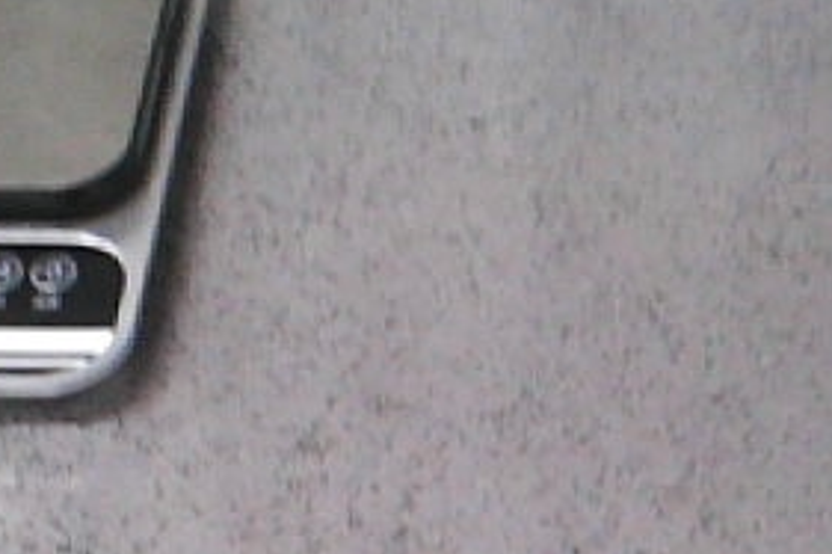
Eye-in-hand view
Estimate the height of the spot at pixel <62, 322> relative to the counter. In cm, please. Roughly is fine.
Its height is 2cm.
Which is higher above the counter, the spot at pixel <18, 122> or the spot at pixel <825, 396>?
The spot at pixel <18, 122> is higher.
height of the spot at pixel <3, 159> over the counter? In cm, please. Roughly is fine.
It's 4cm up.
